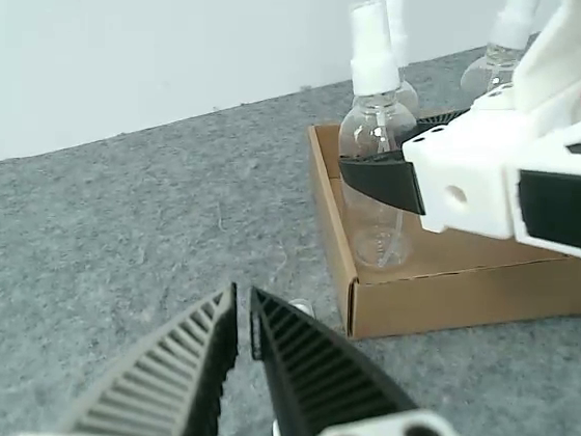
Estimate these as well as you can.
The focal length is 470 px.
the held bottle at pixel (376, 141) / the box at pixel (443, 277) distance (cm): 7.8
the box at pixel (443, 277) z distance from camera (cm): 20.8
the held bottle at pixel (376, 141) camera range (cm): 24.2
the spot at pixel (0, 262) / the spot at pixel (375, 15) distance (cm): 27.7
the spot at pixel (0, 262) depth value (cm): 30.8
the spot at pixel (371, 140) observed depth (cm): 24.4
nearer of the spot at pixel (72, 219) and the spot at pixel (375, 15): spot at pixel (375, 15)
